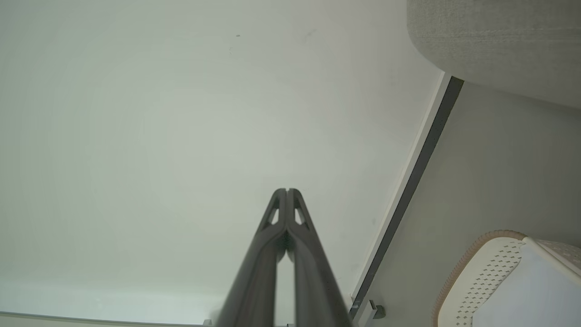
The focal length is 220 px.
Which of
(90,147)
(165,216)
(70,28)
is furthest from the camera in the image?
(165,216)

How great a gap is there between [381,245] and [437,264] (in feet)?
0.827

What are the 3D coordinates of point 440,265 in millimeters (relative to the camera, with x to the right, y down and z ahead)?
(437, 246, 636)

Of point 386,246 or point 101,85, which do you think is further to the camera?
point 386,246

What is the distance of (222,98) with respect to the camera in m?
0.574

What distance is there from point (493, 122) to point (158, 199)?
0.954 m

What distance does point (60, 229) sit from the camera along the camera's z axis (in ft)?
2.493

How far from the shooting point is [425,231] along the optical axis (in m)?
0.700

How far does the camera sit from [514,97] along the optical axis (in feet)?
1.487

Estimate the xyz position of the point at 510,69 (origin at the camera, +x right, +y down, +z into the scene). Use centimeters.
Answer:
(20.7, -10.5, 19.7)

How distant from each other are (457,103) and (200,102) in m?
0.700

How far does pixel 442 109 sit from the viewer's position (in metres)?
0.614

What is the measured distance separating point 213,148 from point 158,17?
1.063 feet

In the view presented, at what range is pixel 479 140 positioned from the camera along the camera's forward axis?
53.5 cm

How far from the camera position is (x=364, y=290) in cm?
103.6

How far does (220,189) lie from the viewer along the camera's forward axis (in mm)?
719

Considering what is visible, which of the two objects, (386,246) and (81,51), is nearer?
(81,51)

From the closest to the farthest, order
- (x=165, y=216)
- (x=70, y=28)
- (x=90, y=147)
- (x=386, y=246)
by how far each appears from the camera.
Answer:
(x=70, y=28), (x=90, y=147), (x=165, y=216), (x=386, y=246)

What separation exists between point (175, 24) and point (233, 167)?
37.3 cm

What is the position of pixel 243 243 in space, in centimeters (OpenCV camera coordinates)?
(-17.9, 23.6, 85.0)

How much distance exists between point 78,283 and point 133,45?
40.37 inches

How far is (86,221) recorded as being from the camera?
751 millimetres

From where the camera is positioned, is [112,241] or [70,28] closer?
[70,28]
